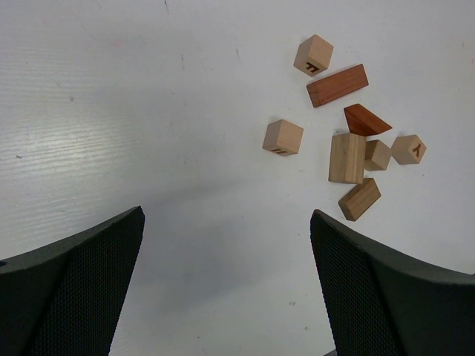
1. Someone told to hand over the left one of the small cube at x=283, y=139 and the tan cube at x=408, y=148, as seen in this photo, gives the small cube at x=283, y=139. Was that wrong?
no
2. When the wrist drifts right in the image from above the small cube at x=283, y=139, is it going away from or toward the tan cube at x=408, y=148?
toward
